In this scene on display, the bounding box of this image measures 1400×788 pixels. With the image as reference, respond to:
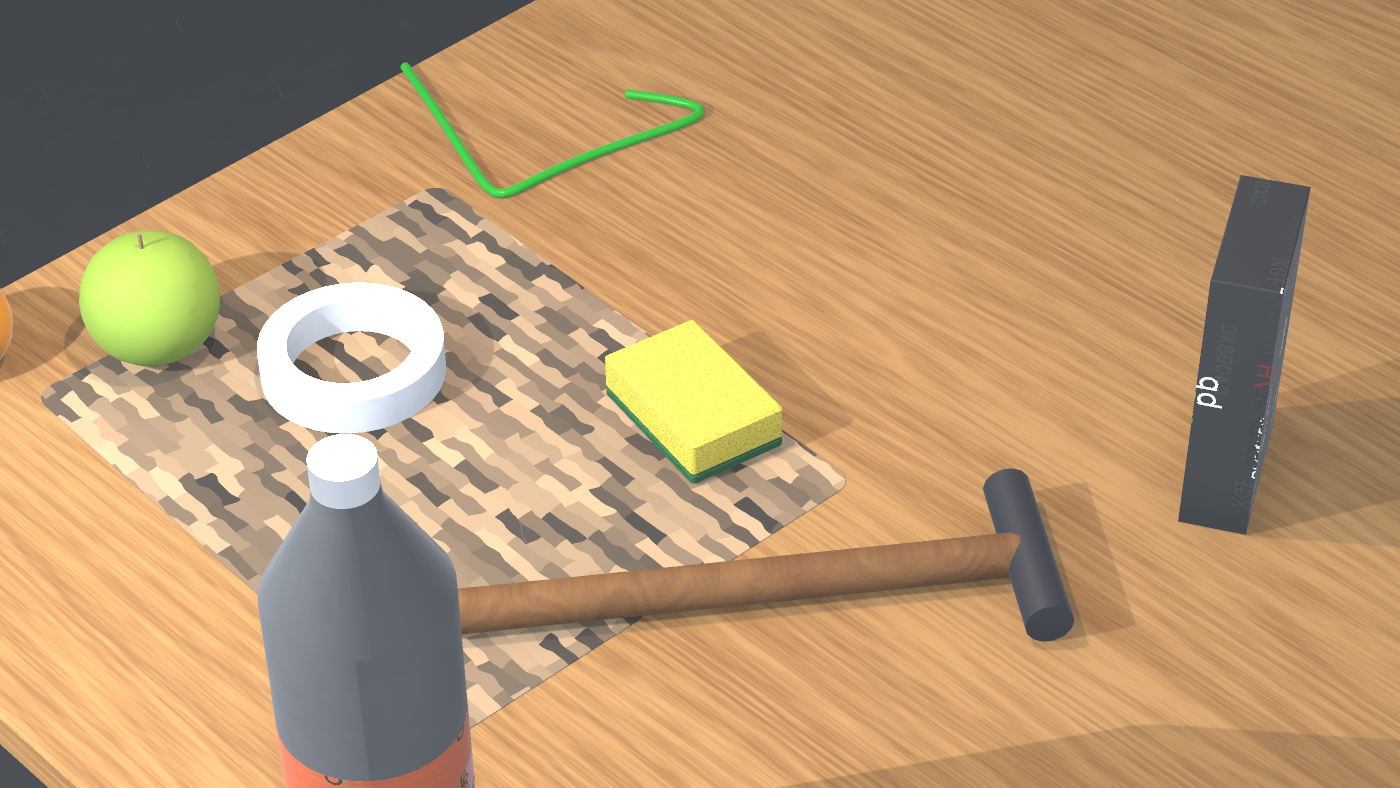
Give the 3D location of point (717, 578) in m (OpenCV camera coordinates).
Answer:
(0.009, 0.100, 1.609)

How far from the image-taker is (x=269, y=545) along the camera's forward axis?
5.466 feet

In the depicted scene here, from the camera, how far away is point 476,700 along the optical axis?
157.6 cm

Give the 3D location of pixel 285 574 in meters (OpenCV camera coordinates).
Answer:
(-0.179, 0.078, 1.285)

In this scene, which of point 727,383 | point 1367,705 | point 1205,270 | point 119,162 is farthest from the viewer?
point 119,162

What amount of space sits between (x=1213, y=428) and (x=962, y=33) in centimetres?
50.7

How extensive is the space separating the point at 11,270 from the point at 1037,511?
1547mm

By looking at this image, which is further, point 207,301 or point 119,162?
point 119,162

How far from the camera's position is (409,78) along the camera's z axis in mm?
2000

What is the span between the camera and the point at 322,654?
1.279 m

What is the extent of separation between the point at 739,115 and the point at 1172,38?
310 millimetres

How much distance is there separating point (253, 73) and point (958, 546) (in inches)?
67.65

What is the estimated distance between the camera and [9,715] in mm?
1571

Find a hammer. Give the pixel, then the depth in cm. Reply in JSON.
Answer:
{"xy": [804, 576], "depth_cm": 161.3}

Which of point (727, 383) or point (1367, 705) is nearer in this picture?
point (1367, 705)

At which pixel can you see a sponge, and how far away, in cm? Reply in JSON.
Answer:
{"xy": [693, 401], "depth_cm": 170.9}

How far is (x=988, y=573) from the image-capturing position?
1626 millimetres

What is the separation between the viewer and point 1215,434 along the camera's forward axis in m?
1.625

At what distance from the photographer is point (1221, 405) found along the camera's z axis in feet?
5.286
